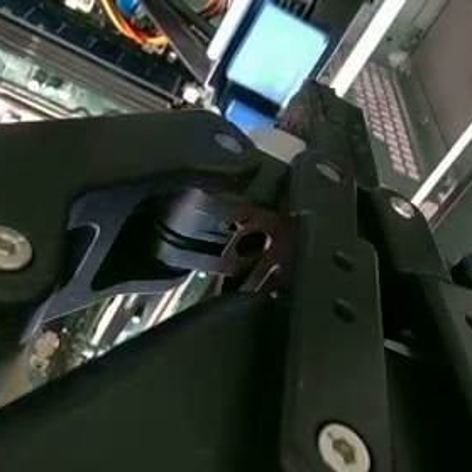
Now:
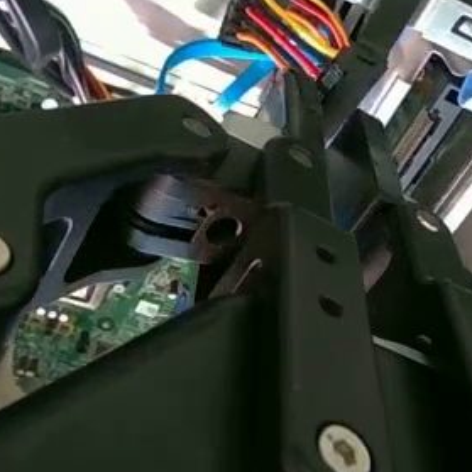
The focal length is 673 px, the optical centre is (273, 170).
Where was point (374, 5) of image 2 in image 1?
out of view
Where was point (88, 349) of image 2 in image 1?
hidden
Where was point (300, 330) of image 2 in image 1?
on the gripper
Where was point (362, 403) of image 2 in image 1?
on the gripper
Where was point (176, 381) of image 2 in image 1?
on the gripper
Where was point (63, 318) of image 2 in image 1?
hidden
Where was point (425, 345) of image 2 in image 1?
on the gripper
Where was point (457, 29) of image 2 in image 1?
out of view
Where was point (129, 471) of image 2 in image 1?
on the gripper
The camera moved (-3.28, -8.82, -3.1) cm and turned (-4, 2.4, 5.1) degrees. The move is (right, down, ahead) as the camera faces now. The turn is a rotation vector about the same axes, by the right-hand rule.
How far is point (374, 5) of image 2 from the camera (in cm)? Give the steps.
Match in image 1: out of view, so can't triangulate
Depth by eye ≈ 16.3 cm
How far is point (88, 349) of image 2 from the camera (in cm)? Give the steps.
Match in image 1: hidden, so can't triangulate
Depth by eye ≈ 44.5 cm
